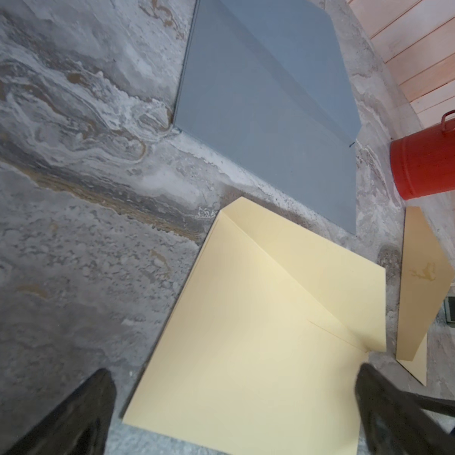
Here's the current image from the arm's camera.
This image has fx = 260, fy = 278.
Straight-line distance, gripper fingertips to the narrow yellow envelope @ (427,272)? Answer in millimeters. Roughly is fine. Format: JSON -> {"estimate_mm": 345}
